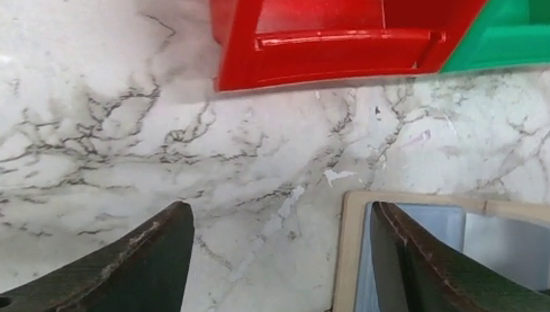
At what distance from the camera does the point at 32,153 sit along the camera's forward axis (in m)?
0.204

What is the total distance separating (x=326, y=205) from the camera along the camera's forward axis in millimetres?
262

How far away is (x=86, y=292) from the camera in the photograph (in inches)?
3.22

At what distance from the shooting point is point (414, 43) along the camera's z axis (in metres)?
0.228

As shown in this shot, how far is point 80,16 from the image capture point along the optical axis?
0.684 feet

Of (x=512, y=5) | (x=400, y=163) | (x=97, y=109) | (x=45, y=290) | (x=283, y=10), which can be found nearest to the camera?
(x=45, y=290)

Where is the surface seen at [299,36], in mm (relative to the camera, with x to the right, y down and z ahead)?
(10, -49, 201)

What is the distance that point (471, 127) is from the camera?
0.302m

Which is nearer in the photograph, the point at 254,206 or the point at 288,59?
the point at 288,59

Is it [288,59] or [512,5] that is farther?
[512,5]

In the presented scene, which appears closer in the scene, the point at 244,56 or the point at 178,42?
the point at 244,56

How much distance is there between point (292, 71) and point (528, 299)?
153mm

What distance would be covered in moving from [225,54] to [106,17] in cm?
6.1

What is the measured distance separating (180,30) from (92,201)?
0.085 metres

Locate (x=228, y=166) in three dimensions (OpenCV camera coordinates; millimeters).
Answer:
(-22, 5, 239)

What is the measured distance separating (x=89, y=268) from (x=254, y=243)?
0.511 feet

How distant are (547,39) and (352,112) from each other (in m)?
0.119

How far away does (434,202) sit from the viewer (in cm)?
29.3

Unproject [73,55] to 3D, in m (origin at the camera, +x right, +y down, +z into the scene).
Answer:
(-0.084, -0.042, 0.209)

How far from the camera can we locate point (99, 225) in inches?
8.52

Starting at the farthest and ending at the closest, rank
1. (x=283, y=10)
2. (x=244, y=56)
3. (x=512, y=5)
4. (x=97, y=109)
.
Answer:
(x=512, y=5) > (x=283, y=10) > (x=97, y=109) > (x=244, y=56)

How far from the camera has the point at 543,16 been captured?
305 mm

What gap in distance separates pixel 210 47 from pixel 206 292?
11.6 centimetres
